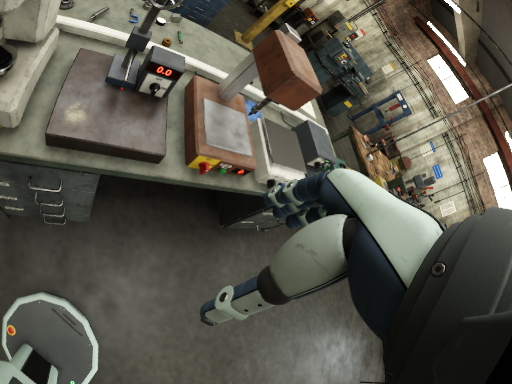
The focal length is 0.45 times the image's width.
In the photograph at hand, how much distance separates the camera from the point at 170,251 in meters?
1.472

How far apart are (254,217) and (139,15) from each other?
1.376 meters

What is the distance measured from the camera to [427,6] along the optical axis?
4.128 metres

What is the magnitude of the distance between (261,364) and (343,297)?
163.5cm

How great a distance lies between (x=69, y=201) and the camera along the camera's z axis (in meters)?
0.746

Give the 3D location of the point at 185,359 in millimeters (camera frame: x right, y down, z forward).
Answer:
(-472, 1121, 1219)

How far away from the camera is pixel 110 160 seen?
56.4cm

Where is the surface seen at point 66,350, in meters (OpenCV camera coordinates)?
(-0.875, 0.732, 0.630)

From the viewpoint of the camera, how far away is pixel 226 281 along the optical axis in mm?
1689

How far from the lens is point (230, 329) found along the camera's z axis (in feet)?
5.059

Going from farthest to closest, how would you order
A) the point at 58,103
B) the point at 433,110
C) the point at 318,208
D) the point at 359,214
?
the point at 433,110
the point at 58,103
the point at 318,208
the point at 359,214

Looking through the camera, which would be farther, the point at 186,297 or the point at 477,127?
the point at 477,127

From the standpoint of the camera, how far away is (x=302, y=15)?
435.7 cm

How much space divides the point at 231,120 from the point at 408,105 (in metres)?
6.766

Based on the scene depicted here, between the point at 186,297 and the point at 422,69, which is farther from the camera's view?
the point at 422,69

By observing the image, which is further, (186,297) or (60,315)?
(186,297)

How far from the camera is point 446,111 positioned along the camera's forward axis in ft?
14.822

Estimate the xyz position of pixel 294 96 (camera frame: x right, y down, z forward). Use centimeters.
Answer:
(10.7, -26.5, 60.0)

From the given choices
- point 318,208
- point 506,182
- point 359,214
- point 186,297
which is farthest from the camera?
point 506,182

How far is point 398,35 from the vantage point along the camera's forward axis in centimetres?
543.5

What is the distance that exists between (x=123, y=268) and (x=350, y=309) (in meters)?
2.915

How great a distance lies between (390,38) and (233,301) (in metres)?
8.851

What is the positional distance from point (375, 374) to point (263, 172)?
14.043ft
